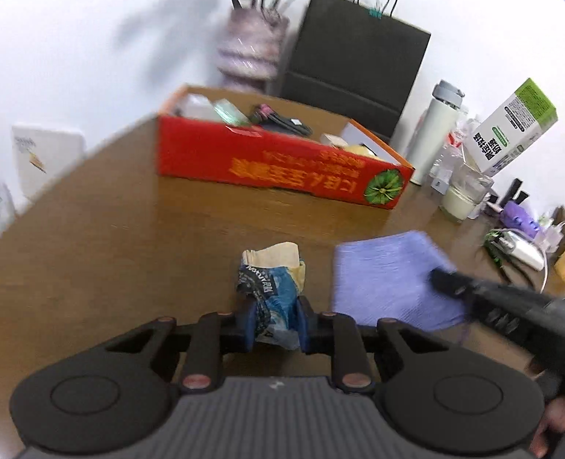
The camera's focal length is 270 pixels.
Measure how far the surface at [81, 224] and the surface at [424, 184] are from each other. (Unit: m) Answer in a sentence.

It's about 0.631 meters.

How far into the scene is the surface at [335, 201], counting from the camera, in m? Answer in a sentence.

It's roughly 0.346 meters from the lens.

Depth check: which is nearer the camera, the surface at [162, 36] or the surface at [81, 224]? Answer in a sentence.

Pretty sure it's the surface at [81, 224].

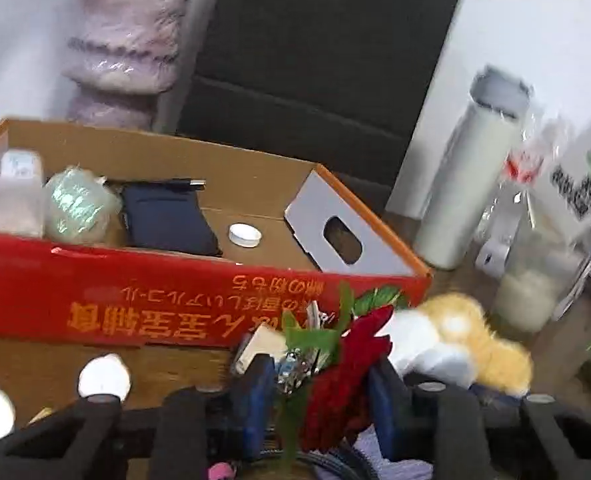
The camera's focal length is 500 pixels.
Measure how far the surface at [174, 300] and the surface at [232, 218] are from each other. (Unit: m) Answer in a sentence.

It's about 0.227 meters.

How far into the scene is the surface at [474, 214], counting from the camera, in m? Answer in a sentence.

It's roughly 0.533 meters from the lens.

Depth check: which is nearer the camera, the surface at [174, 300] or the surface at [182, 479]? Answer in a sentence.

Pretty sure it's the surface at [182, 479].

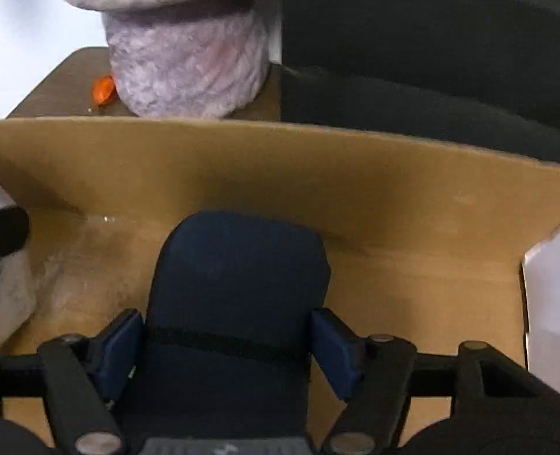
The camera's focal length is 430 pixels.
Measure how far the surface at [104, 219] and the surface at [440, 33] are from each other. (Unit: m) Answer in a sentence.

It's about 0.191 meters.

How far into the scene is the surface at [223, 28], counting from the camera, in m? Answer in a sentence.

It's roughly 0.222 meters from the lens.

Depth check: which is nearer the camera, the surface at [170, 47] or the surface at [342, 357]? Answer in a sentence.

Pretty sure it's the surface at [342, 357].

